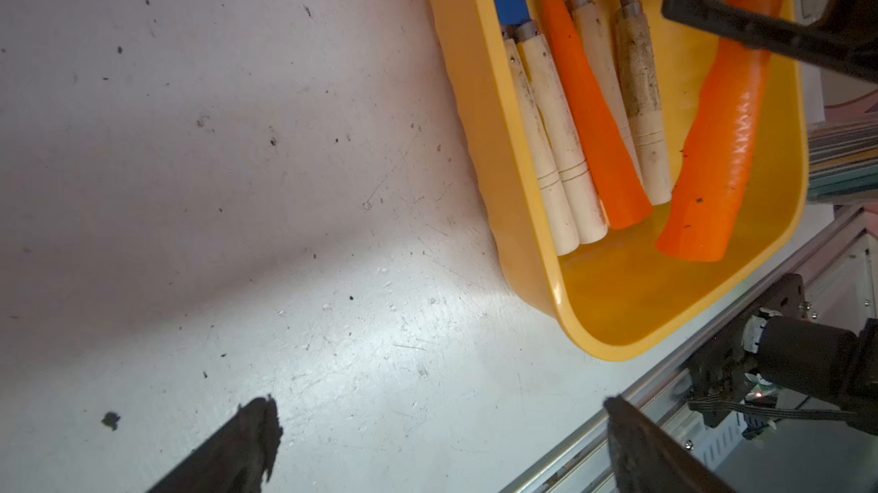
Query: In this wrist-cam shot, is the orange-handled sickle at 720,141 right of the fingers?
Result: Yes
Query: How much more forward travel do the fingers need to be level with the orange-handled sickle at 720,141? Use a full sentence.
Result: Along the tool axis, the orange-handled sickle at 720,141 sits beyond the tool tip by 96 mm.
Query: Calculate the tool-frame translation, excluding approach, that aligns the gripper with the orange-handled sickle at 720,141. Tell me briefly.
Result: Move the gripper 136 mm right and 51 mm up.
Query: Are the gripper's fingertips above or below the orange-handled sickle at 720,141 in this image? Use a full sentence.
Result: In the image, the gripper's fingertips are below the orange-handled sickle at 720,141.
